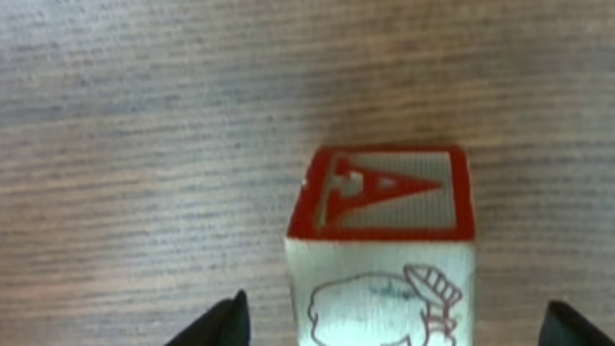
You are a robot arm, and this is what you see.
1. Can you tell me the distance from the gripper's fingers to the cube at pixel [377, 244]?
2.2 cm
